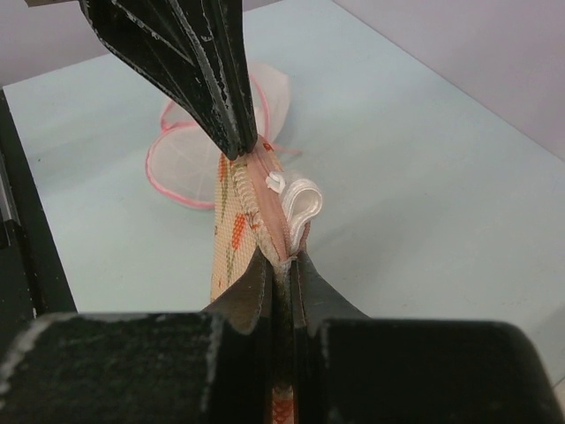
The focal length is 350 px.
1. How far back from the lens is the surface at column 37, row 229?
45.4 cm.
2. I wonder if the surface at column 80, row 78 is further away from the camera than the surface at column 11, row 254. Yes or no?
Yes.
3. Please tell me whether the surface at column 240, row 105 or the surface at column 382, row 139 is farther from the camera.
The surface at column 382, row 139.
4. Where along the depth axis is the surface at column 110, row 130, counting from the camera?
55.5 cm.
